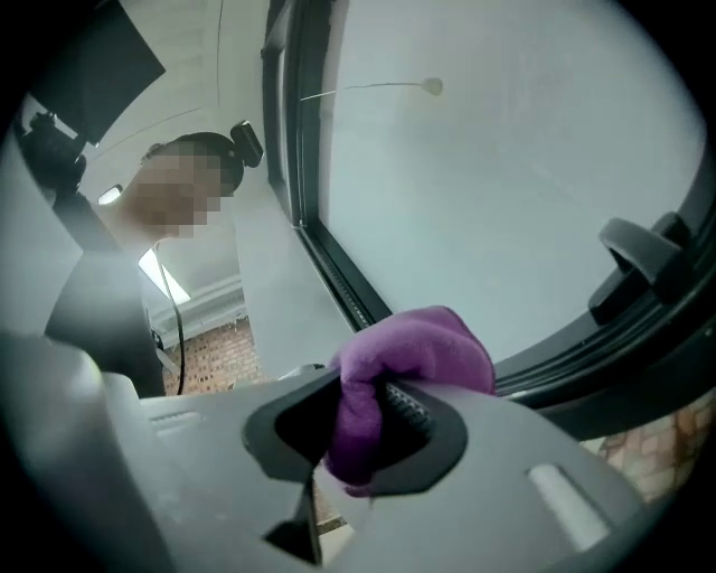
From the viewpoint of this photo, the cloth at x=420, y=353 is 87 millimetres away.
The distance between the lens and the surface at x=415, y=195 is 281 millimetres.
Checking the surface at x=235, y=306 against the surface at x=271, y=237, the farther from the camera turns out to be the surface at x=235, y=306.
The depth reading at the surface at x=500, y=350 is 229 millimetres.
